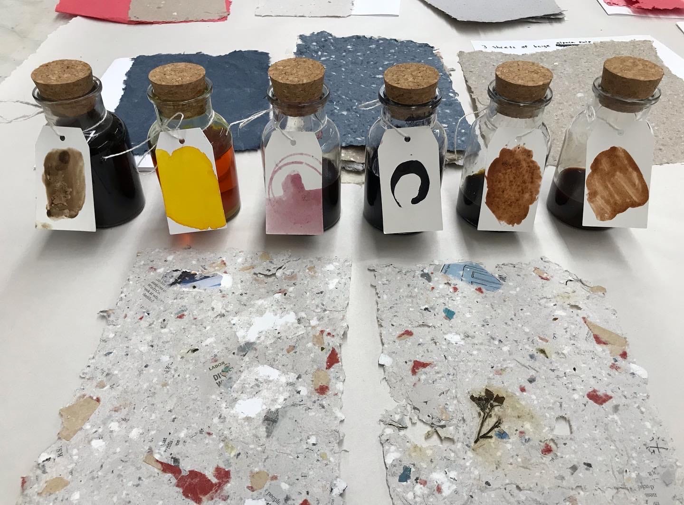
Query: Do you know how wide the tag with brown blot at (618, 176) is (mm)? No need to be exact.
Result: Best guess: 40 mm.
Query: will need to grip the white paper tag at (410, 181), how wide is it
Measure in mm. No need to be exact.
Result: Just about 36 mm.
Query: Tell me the distance from the viewpoint to the glass bottle with cork stopper at (611, 111). Measure in mm. No need to be exact.
Result: 413 mm or so.
Query: Ignoring perspective, which is bigger, the white paper tag at (410, 181) or the glass bottle with cork stopper at (611, 111)?
Result: The glass bottle with cork stopper is physically larger.
Query: Tell me how long the dark ink bottle at (99, 133) is, end to end. Measure in mm. No need to be exact.
Result: It's 106 mm long.
Query: Check the length of the tag with brown blot at (618, 176). Measure in mm. No need to be exact.
Result: 64 mm, roughly.
